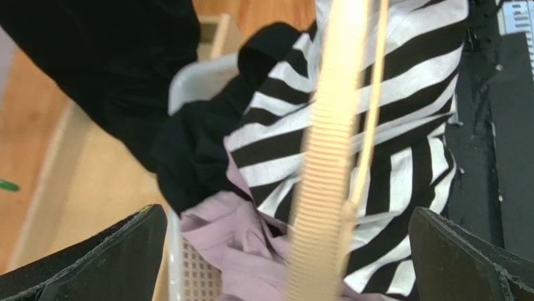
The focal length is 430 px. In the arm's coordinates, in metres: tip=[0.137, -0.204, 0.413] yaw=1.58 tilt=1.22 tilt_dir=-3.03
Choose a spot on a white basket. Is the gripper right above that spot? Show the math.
White basket: at (199, 81)
Spot straight below the gripper: (363, 280)
Offset right in the image ≈ -0.201 m
Offset up in the image ≈ 0.253 m
Image right, in the arm's axes = (cos(yaw), sin(yaw)) = (cos(1.58), sin(1.58)) = (-0.009, 1.000)
Image up, in the arm's axes = (-sin(yaw), cos(yaw)) = (-1.000, -0.009)
Move = offset right × image right + offset up × image up = -0.201 × (-0.009, 1.000) + 0.253 × (-1.000, -0.009) = (-0.251, -0.203) m
Goal = tip + move = (0.137, -0.204) + (-0.251, -0.203) = (-0.114, -0.407) m
Distance to move = √((-0.251)² + (-0.203)²) = 0.323 m
Lined up (within 0.02 m)? 0.323 ≥ 0.02, so no
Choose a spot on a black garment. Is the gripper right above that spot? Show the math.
Black garment: at (191, 154)
Spot straight below the gripper: (363, 280)
Offset right in the image ≈ -0.198 m
Offset up in the image ≈ 0.148 m
Image right, in the arm's axes = (cos(yaw), sin(yaw)) = (cos(1.58), sin(1.58)) = (-0.009, 1.000)
Image up, in the arm's axes = (-sin(yaw), cos(yaw)) = (-1.000, -0.009)
Move = offset right × image right + offset up × image up = -0.198 × (-0.009, 1.000) + 0.148 × (-1.000, -0.009) = (-0.146, -0.199) m
Goal = tip + move = (0.137, -0.204) + (-0.146, -0.199) = (-0.009, -0.403) m
Distance to move = √((-0.146)² + (-0.199)²) = 0.247 m
Lined up (within 0.02 m)? 0.247 ≥ 0.02, so no
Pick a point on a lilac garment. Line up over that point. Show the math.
Lilac garment: at (223, 227)
Spot straight below the gripper: (363, 280)
Offset right in the image ≈ -0.151 m
Offset up in the image ≈ 0.059 m
Image right, in the arm's axes = (cos(yaw), sin(yaw)) = (cos(1.58), sin(1.58)) = (-0.009, 1.000)
Image up, in the arm's axes = (-sin(yaw), cos(yaw)) = (-1.000, -0.009)
Move = offset right × image right + offset up × image up = -0.151 × (-0.009, 1.000) + 0.059 × (-1.000, -0.009) = (-0.058, -0.152) m
Goal = tip + move = (0.137, -0.204) + (-0.058, -0.152) = (0.079, -0.356) m
Distance to move = √((-0.058)² + (-0.152)²) = 0.163 m
Lined up to begin with (within 0.02 m)? 0.163 ≥ 0.02, so no
